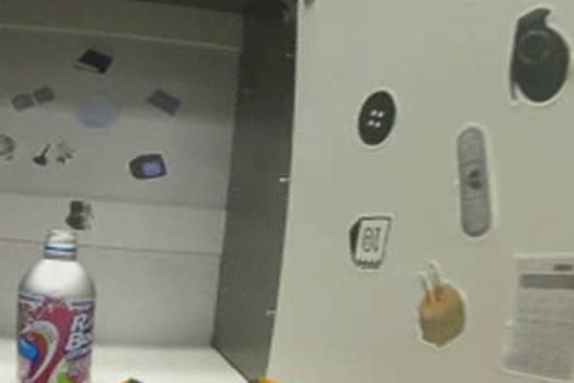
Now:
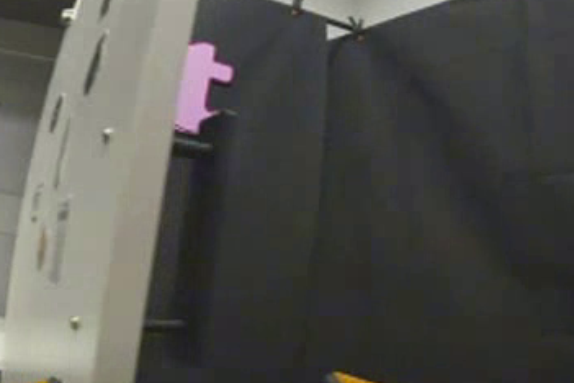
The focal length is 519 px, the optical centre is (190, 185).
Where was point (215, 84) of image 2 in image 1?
hidden
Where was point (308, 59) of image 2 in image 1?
hidden
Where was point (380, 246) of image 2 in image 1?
hidden
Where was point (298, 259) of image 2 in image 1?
hidden
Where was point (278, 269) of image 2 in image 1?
hidden
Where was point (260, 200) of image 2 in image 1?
hidden
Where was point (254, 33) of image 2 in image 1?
hidden
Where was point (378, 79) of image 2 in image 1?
hidden
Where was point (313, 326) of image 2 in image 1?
hidden
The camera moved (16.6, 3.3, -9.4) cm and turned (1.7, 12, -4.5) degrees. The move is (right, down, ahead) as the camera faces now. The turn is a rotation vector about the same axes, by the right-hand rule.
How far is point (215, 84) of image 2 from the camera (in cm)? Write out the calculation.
Same point in image 1: hidden, so can't triangulate
Depth by eye ≈ 116.5 cm
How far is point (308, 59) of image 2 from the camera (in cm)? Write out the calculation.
Same point in image 1: hidden, so can't triangulate
Depth by eye ≈ 127.2 cm
